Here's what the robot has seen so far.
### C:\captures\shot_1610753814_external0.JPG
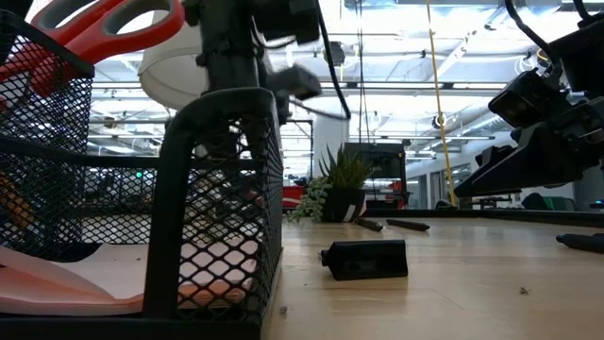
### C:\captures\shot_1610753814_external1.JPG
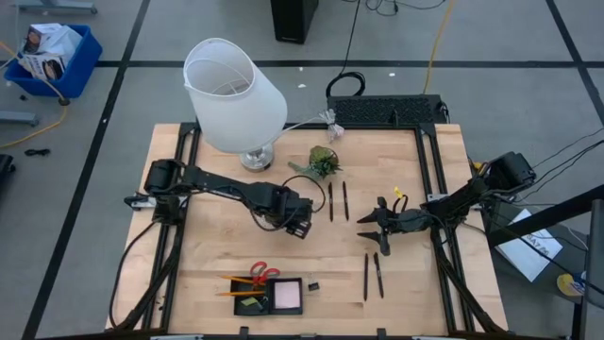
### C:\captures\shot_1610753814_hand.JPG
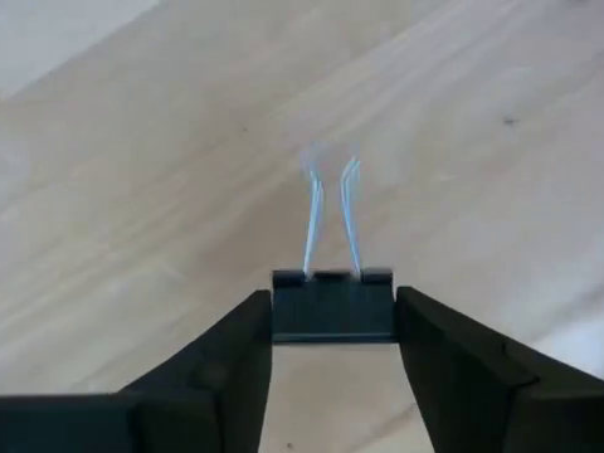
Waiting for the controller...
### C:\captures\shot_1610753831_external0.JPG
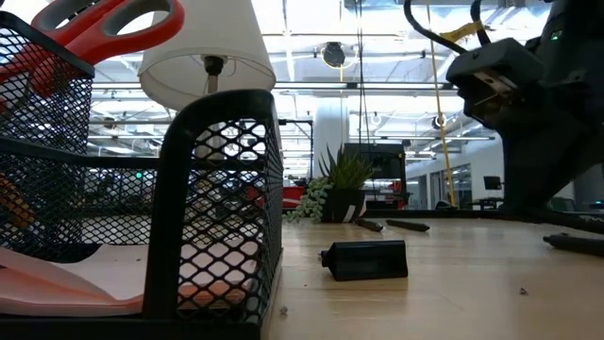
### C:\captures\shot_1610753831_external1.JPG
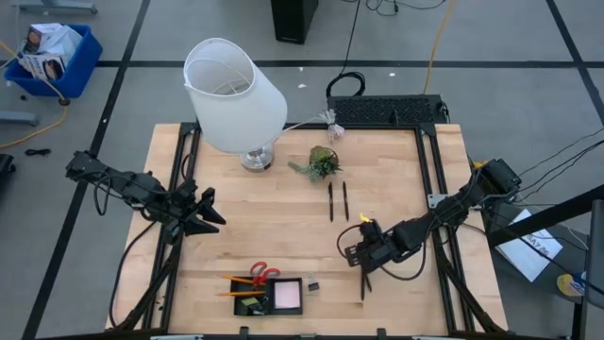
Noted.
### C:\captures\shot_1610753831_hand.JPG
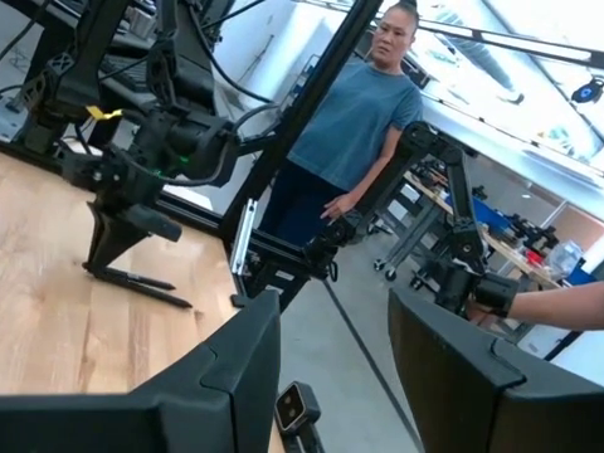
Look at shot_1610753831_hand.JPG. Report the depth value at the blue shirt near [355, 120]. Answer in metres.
1.498 meters
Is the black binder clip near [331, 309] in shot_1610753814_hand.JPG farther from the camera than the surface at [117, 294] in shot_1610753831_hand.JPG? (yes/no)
no
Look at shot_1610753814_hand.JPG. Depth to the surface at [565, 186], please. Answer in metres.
0.167 meters
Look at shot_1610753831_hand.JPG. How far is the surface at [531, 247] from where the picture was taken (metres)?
3.498 meters
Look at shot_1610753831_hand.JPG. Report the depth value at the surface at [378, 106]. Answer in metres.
1.486 meters
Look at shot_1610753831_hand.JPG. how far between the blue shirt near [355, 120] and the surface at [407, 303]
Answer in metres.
1.472 meters
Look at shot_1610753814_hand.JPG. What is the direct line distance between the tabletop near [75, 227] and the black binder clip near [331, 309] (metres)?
0.088 meters
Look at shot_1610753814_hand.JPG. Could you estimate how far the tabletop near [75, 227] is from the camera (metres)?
0.129 meters
